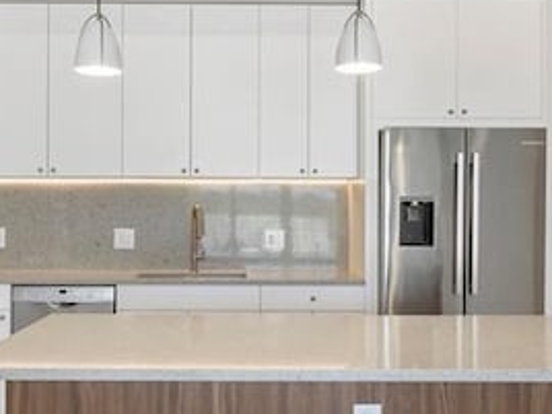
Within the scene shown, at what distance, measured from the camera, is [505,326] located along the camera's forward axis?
247cm

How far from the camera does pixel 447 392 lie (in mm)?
2095

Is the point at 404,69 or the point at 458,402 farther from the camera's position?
the point at 404,69

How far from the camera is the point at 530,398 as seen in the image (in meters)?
2.10

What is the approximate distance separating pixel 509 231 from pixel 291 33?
1682 mm

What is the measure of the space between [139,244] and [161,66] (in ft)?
3.80

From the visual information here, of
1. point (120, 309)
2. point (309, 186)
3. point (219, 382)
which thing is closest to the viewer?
point (219, 382)

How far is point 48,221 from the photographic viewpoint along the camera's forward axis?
452cm

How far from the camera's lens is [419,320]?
257cm

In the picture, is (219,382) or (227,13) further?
(227,13)

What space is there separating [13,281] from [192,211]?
117cm

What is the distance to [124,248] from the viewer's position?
4.54 m

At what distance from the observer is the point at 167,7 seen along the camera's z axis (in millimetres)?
4165

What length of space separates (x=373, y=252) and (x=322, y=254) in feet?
2.44

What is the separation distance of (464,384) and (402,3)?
2.52 metres

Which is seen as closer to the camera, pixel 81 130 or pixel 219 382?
pixel 219 382

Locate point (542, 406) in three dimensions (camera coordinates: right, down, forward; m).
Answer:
(0.77, 0.58, 2.10)

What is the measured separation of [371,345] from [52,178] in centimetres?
269

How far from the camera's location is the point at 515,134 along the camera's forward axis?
3.92 m

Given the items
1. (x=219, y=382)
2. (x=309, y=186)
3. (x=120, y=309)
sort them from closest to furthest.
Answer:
(x=219, y=382), (x=120, y=309), (x=309, y=186)

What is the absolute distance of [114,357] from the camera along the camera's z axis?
1941 millimetres

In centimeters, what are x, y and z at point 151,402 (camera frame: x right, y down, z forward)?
(-37, 57, 204)

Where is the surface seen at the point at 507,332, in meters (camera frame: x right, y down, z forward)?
(0.76, 0.41, 2.35)
